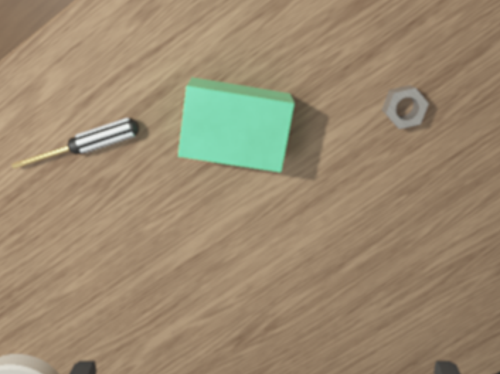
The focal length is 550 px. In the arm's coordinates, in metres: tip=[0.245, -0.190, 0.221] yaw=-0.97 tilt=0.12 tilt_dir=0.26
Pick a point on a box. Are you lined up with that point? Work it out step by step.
Box: pixel (235, 125)
Going straight down, the gripper lands at: (251, 126)
Error right in the image ≈ -0.012 m
Error up in the image ≈ 0.001 m
Image right, in the arm's axes = (cos(yaw), sin(yaw)) = (cos(-0.97), sin(-0.97)) = (0.565, -0.825)
Image up, in the arm's axes = (-sin(yaw), cos(yaw)) = (0.825, 0.565)
Move = error right · image right + error up · image up = -0.012 · (0.565, -0.825) + 0.001 · (0.825, 0.565) = (-0.006, 0.010) m
Goal = tip + move = (0.245, -0.190) + (-0.006, 0.010) = (0.239, -0.180) m
Length of the move = √((-0.006)² + 0.010²) = 0.012 m
Lined up (within 0.02 m)? 0.012 < 0.02, so yes
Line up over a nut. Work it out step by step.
Nut: pixel (415, 111)
Going straight down, the gripper lands at: (251, 126)
Error right in the image ≈ 0.144 m
Error up in the image ≈ 0.005 m
Image right, in the arm's axes = (cos(yaw), sin(yaw)) = (cos(-0.97), sin(-0.97)) = (0.565, -0.825)
Image up, in the arm's axes = (-sin(yaw), cos(yaw)) = (0.825, 0.565)
Move = error right · image right + error up · image up = 0.144 · (0.565, -0.825) + 0.005 · (0.825, 0.565) = (0.085, -0.116) m
Goal = tip + move = (0.245, -0.190) + (0.085, -0.116) = (0.330, -0.306) m
Length of the move = √(0.085² + (-0.116)²) = 0.144 m
Lined up to begin with (within 0.02 m)? 0.144 ≥ 0.02, so no
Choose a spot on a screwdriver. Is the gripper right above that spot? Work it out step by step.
Screwdriver: pixel (91, 140)
Going straight down, the gripper lands at: (251, 126)
Error right in the image ≈ -0.137 m
Error up in the image ≈ -0.019 m
Image right, in the arm's axes = (cos(yaw), sin(yaw)) = (cos(-0.97), sin(-0.97)) = (0.565, -0.825)
Image up, in the arm's axes = (-sin(yaw), cos(yaw)) = (0.825, 0.565)
Move = error right · image right + error up · image up = -0.137 · (0.565, -0.825) + (-0.019) · (0.825, 0.565) = (-0.093, 0.102) m
Goal = tip + move = (0.245, -0.190) + (-0.093, 0.102) = (0.152, -0.088) m
Length of the move = √((-0.093)² + 0.102²) = 0.138 m
Lined up (within 0.02 m)? 0.138 ≥ 0.02, so no
